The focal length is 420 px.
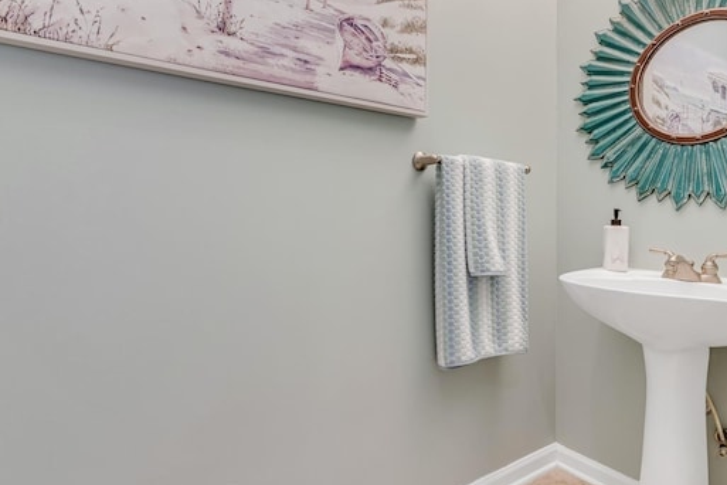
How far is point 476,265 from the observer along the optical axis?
1.18 meters

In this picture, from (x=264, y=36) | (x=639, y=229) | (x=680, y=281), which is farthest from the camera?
(x=639, y=229)

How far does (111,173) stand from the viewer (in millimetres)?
861

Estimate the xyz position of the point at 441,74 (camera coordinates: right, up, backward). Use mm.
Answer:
(245, 523, -1266)

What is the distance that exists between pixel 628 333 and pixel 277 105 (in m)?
1.06

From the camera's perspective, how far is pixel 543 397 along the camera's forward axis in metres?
1.59

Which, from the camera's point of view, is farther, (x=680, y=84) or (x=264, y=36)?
(x=680, y=84)

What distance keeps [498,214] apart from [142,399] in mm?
1019

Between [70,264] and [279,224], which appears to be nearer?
[70,264]

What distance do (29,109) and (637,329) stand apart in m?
1.39

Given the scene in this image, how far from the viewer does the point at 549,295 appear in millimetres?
1573

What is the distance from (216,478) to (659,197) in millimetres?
1475

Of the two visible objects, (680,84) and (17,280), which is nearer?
(17,280)

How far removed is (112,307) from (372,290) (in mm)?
610

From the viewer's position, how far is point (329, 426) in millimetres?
1129

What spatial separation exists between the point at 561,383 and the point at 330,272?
1.09 metres

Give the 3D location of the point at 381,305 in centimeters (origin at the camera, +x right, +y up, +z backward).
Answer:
(6, -18, -120)

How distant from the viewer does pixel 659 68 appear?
4.15 feet

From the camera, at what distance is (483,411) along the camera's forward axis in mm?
1413

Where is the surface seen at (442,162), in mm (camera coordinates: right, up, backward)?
(231, 231, -1181)

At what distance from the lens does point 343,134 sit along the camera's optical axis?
1.11m

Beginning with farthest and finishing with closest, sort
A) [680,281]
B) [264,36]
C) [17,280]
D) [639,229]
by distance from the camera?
1. [639,229]
2. [680,281]
3. [264,36]
4. [17,280]

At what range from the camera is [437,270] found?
4.00 feet
